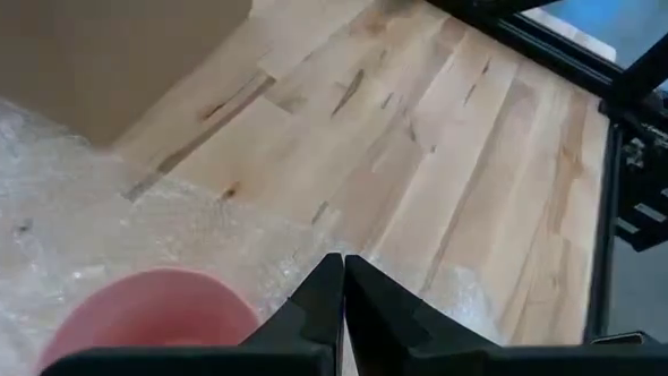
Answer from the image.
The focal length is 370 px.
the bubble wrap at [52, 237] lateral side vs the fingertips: left
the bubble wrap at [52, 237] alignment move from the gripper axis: left by 7.7 in, down by 2.1 in
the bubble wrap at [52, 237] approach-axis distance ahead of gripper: 5.5 in
